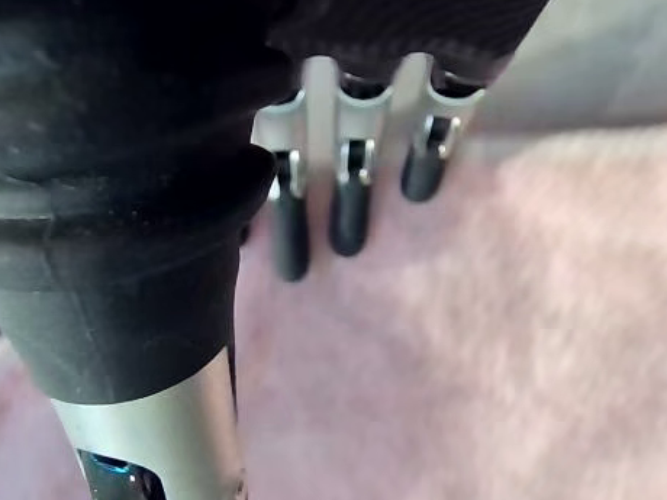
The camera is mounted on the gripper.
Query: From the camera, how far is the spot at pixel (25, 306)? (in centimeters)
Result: 6.1 centimeters.
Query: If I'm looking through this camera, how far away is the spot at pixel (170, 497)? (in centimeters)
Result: 8.5 centimeters.
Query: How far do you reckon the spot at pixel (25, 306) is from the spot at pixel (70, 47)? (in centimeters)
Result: 3.7 centimeters.
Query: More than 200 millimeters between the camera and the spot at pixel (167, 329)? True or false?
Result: False.
